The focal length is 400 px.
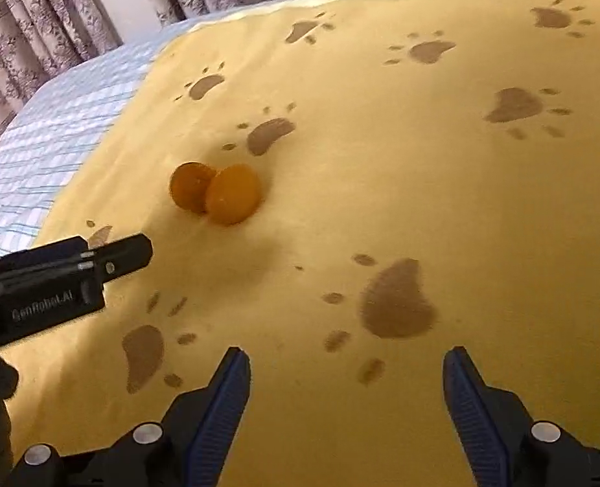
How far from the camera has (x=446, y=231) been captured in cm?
20.0

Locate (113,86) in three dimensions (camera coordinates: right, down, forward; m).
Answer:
(-0.293, -0.241, 0.534)

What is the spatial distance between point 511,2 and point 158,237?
0.399m

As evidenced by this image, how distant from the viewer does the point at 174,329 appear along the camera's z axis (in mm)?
231

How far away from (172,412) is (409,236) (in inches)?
6.20

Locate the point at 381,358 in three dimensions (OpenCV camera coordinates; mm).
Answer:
(37, 53, 174)

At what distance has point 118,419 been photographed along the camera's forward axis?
20.6cm

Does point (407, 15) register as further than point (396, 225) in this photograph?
Yes

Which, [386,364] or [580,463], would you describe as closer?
[580,463]

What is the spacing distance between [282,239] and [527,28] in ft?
0.958

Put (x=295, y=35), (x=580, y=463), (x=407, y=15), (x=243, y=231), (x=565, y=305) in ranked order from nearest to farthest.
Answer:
(x=580, y=463) < (x=565, y=305) < (x=243, y=231) < (x=407, y=15) < (x=295, y=35)

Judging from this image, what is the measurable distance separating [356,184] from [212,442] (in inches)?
7.55

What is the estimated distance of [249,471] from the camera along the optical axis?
0.164 m

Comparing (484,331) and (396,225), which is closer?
(484,331)

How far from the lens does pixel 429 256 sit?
0.196m

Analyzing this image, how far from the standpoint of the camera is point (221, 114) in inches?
14.01

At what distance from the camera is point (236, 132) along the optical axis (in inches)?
12.90

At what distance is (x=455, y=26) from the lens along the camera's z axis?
0.319m

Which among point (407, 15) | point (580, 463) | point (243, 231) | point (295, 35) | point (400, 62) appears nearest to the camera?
point (580, 463)

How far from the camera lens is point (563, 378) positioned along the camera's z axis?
0.133 metres

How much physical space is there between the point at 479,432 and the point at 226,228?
0.213 metres

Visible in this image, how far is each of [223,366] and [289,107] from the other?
0.265 meters

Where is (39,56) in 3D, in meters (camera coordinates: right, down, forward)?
(-0.810, -0.566, 0.925)
